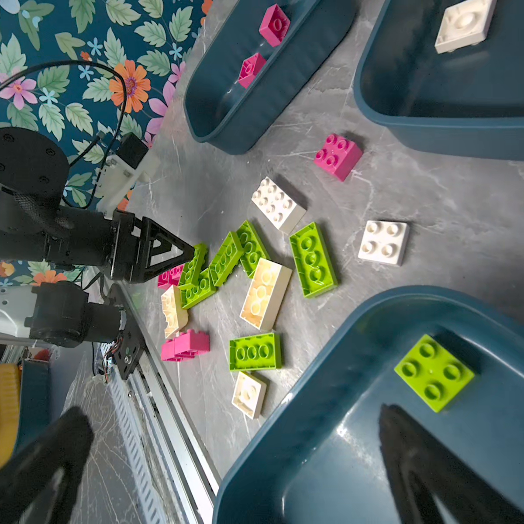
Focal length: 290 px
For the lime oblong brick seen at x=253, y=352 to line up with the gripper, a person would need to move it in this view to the left.
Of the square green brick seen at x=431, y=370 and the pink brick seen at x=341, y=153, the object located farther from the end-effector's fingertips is the pink brick.
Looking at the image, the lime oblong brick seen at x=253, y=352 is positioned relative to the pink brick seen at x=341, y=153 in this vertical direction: down.
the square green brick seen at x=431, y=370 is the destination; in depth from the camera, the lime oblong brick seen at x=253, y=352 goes closer
